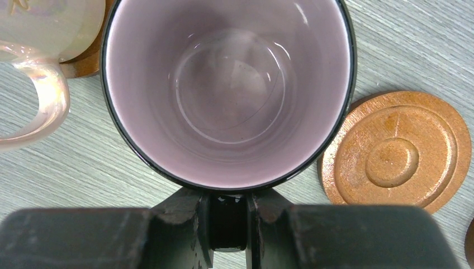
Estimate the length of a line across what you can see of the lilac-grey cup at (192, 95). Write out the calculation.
True size ~ 8.6 cm
Opposite edges: (105, 95), (351, 95)
Apparent size = 351 - 105 = 246 px
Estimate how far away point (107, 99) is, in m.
0.08
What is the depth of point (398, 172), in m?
0.19
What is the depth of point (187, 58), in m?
0.15
